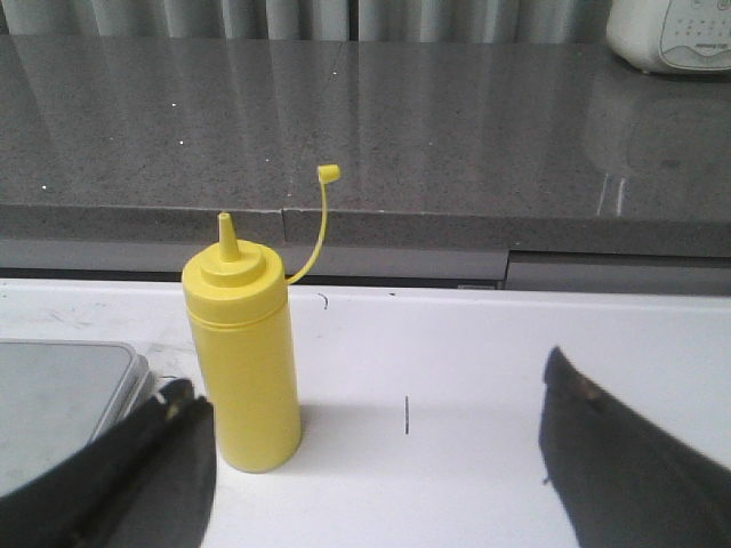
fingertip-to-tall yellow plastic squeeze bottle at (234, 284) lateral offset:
Left: 78 millimetres.
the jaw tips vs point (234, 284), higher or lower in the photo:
Lower.
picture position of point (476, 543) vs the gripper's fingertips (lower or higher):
Lower.
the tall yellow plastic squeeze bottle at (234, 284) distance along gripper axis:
200 millimetres.
